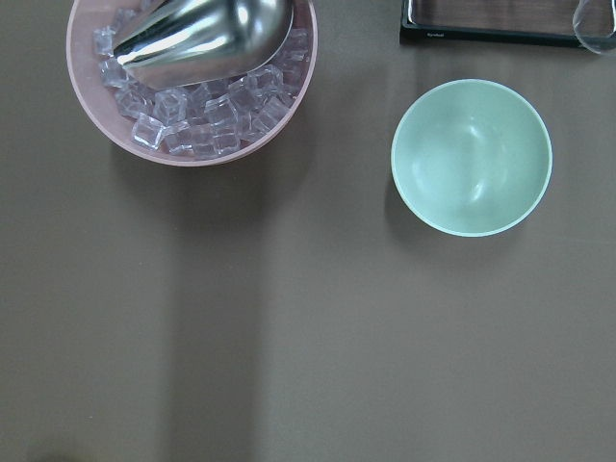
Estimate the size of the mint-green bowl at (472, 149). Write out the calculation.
Real span ≈ 13.4 cm
Opposite edges: (392, 158), (551, 158)
Span in pixels = 551 - 392 = 159 px
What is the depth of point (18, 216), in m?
0.45
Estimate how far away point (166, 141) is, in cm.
39.0
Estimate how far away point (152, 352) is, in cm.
43.6
